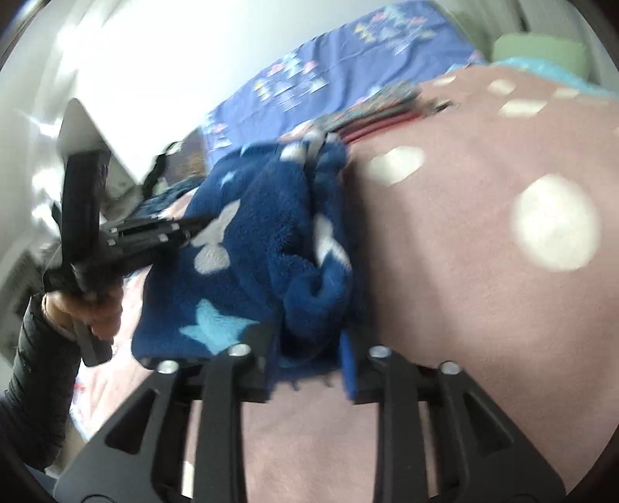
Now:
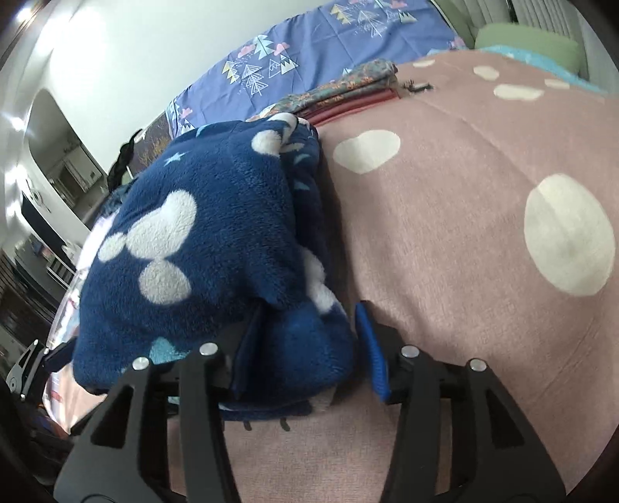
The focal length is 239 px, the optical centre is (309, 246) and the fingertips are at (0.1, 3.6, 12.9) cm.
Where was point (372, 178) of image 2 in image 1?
[399, 188]
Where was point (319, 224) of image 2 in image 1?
[345, 231]
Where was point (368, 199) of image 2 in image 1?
[395, 205]
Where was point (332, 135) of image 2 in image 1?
[365, 152]
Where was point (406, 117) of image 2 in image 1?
[428, 134]
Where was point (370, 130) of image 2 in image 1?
[398, 147]
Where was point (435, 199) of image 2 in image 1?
[449, 201]
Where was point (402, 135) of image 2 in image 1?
[425, 150]
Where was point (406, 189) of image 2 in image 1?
[426, 195]
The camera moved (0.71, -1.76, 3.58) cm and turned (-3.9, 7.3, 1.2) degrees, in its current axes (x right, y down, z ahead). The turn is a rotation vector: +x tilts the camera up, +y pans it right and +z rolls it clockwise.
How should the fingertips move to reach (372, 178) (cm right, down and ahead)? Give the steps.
Same point in image 1: (399, 188)
Lens distortion: small
With the camera's turn undone = (399, 188) rotated by (3.9, -7.3, -1.2) degrees = (366, 172)
Shift in x = 366 - 372 = -6 px, too small to triangulate
Depth ≈ 17.8 cm
Right of the camera ≈ 5.0 cm
Down from the camera ≈ -5.3 cm
From the fingertips = (right, down, depth) - fingertips = (5.0, -5.3, 17.8) - (0.1, 3.6, 12.9) = (4.9, -8.9, 4.9) cm
Would closing now pinch that exact spot? no
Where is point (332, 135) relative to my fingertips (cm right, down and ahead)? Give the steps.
Same point in image 1: (365, 152)
Lens distortion: small
With the camera's turn undone = (365, 152) rotated by (3.9, -7.3, -1.2) degrees = (333, 134)
Shift in x = 333 - 332 = 1 px, too small to triangulate
Depth ≈ 27.0 cm
Right of the camera ≈ 2.8 cm
Down from the camera ≈ -13.6 cm
From the fingertips = (right, down, depth) - fingertips = (2.8, -13.6, 27.0) - (0.1, 3.6, 12.9) = (2.7, -17.2, 14.1) cm
Would closing now pinch that exact spot? no
